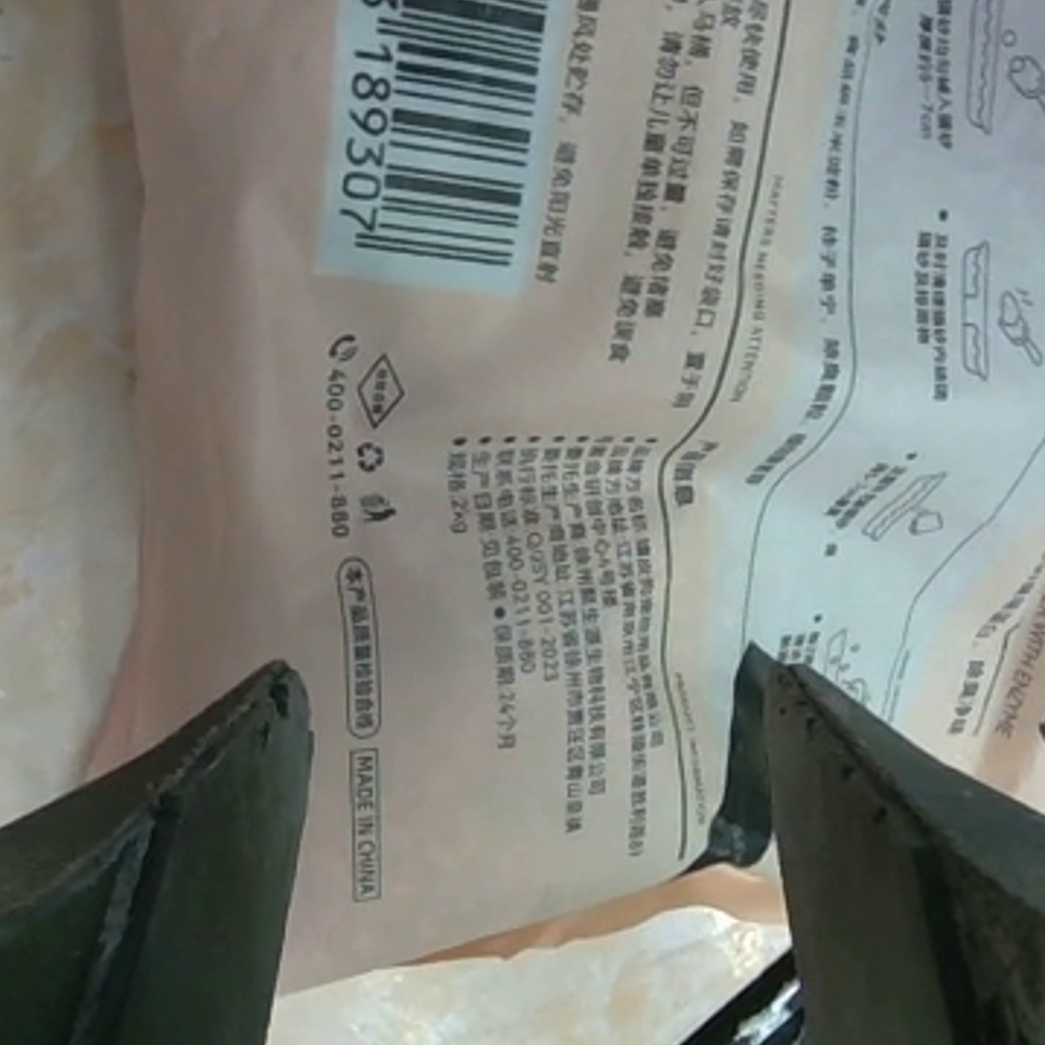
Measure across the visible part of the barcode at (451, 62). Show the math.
Physical size ≈ 2.8 cm
Endpoints: (342, 53), (545, 71)
Size in the image = √((545 − 342)² + (71 − 53)²) = 204 px
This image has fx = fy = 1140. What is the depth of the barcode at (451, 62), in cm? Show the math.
Depth = focal length × physical size / size in the image = 1140 × 2.8 / 204 = 15.6 cm
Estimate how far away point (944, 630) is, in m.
0.251
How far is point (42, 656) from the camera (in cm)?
21.4
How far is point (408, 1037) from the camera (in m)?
0.279
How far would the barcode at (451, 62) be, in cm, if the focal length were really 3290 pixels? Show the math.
Depth = focal length × physical size / size in the image = 3290 × 2.8 / 204 = 45.2 cm
